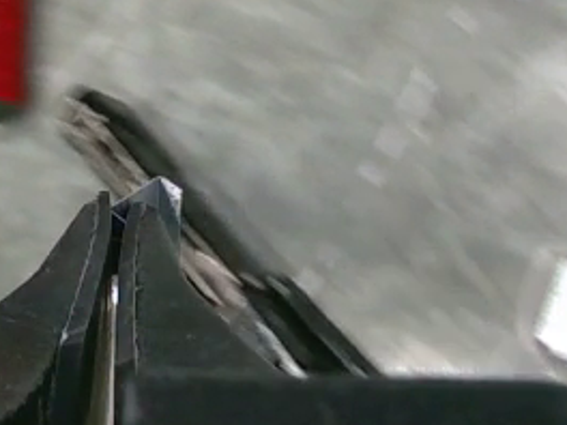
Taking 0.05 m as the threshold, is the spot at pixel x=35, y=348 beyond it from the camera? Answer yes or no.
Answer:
Yes.
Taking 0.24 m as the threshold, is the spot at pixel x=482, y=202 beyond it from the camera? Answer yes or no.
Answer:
Yes.
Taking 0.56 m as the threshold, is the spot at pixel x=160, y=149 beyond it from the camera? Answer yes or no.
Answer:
No.
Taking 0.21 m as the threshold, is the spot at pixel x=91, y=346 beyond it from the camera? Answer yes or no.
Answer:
No.
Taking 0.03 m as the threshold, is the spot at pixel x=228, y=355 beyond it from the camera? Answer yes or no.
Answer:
Yes.
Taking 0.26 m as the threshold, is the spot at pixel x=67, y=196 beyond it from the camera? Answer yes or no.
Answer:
Yes.
